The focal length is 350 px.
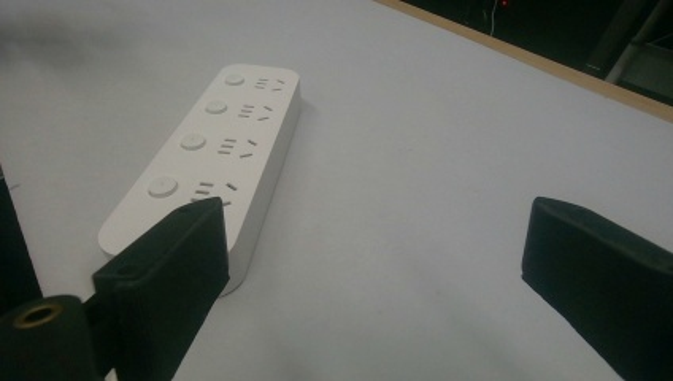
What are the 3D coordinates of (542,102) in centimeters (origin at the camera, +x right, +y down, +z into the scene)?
(22.3, -9.5, 37.2)

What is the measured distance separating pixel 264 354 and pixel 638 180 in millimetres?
324

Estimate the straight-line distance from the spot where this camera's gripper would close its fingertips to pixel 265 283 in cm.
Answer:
10.0

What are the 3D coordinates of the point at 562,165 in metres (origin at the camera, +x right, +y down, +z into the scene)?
(0.193, -0.021, 0.291)

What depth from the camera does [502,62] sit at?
440 mm

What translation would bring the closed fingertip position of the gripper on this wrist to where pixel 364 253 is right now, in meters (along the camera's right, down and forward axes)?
(0.008, 0.032, 0.097)

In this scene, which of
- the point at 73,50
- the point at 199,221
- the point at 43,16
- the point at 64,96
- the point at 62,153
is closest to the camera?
the point at 199,221

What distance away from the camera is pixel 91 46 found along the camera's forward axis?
1.226 ft

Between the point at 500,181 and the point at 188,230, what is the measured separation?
252 mm

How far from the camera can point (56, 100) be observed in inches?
11.64

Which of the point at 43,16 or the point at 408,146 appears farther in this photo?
the point at 43,16

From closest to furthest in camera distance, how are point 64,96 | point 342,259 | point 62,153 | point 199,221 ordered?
point 199,221, point 342,259, point 62,153, point 64,96

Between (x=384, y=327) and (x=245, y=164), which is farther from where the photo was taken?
(x=245, y=164)

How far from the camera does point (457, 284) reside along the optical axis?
0.199 meters

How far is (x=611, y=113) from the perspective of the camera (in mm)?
368

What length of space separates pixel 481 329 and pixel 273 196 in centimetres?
14.9

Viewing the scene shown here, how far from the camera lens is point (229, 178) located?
7.90 inches

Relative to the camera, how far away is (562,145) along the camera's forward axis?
314 millimetres

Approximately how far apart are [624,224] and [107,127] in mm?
400

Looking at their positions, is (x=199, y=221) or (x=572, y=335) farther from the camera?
(x=572, y=335)

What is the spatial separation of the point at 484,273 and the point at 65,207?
0.858 feet

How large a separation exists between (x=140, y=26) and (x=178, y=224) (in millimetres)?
456

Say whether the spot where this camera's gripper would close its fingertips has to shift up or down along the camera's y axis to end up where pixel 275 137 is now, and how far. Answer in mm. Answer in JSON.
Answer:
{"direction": "up", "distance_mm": 42}

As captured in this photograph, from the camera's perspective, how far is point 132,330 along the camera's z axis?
0.059 meters

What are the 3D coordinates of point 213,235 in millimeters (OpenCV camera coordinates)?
(-30, 11, 84)

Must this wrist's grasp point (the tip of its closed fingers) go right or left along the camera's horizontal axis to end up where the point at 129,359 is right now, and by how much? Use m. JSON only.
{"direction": "left", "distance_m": 0.045}

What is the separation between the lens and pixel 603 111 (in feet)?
1.208
